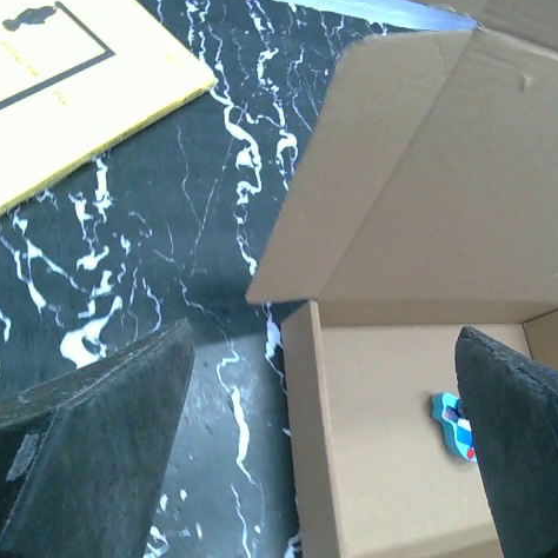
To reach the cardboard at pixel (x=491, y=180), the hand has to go right.
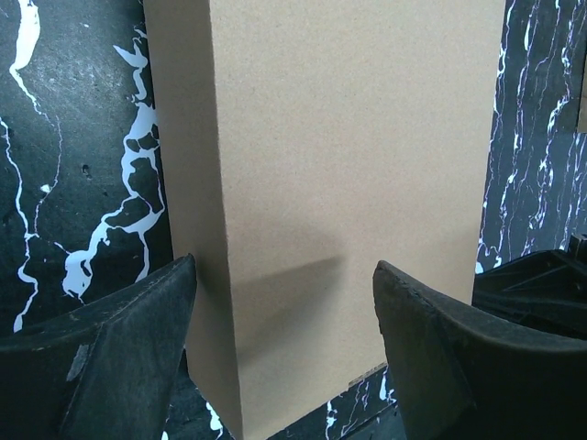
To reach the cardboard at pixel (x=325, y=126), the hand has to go right.
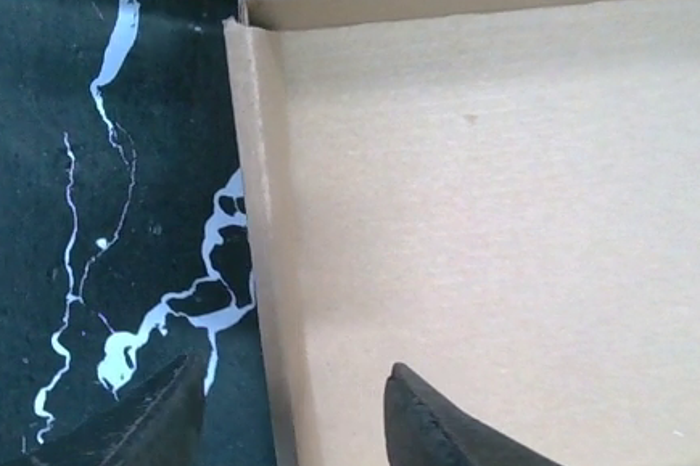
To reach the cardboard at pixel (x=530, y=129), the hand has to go right.
